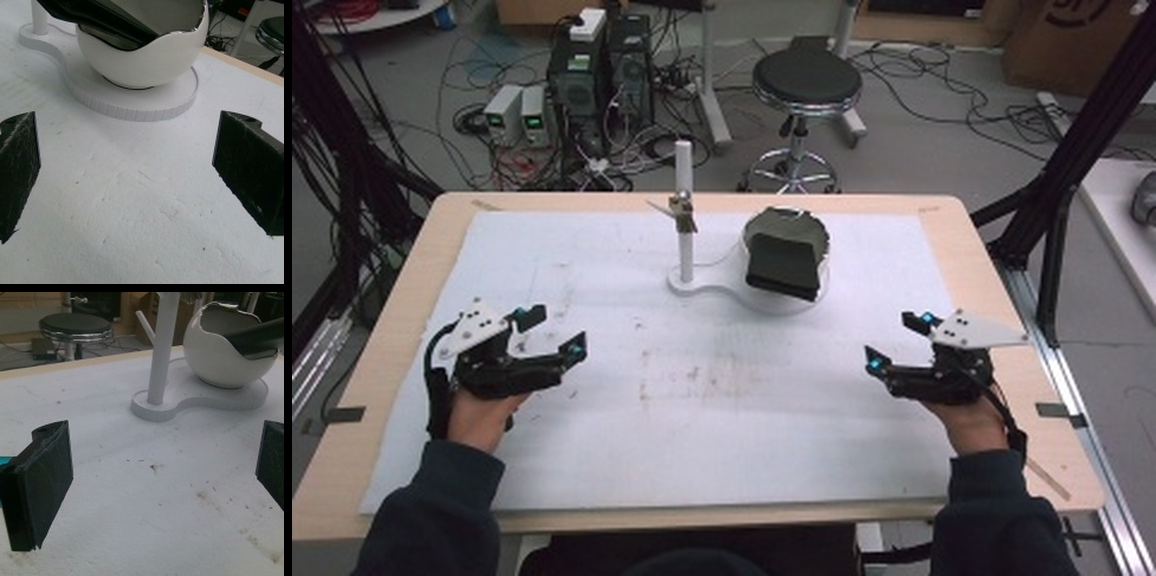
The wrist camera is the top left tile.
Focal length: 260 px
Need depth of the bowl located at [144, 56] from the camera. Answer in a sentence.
The bowl located at [144, 56] sits 8.9 inches from the camera.
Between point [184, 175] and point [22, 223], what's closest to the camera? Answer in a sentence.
Point [184, 175] and point [22, 223] differ in depth, and the closer of them is point [22, 223].
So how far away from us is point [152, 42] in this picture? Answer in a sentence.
The distance between the camera and point [152, 42] comes out to 8.6 inches.
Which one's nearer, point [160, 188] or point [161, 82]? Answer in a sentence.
In the depth comparison of point [160, 188] and point [161, 82], the closer one is point [160, 188].
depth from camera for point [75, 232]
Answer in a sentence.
Relative to the camera, point [75, 232] sits at a depth of 6.9 inches.
